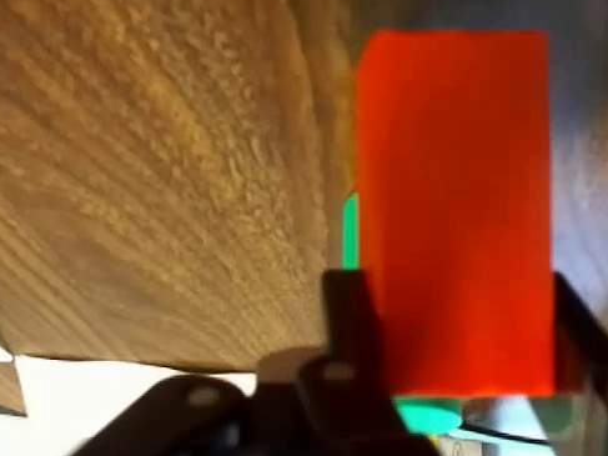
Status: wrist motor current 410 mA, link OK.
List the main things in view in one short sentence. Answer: There is a red block, a brown wooden surface, black gripper fingers, and a green object that is partly hidden.
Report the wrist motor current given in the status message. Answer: 410 mA
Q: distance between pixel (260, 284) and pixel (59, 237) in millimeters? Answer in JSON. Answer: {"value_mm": 68}
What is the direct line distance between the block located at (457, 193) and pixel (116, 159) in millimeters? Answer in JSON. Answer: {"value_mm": 107}
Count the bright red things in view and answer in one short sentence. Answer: There is one bright red thing in view.
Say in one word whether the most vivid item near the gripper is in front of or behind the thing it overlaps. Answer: Front
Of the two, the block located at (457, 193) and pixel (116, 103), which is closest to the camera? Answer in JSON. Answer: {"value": "block located at (457, 193)"}
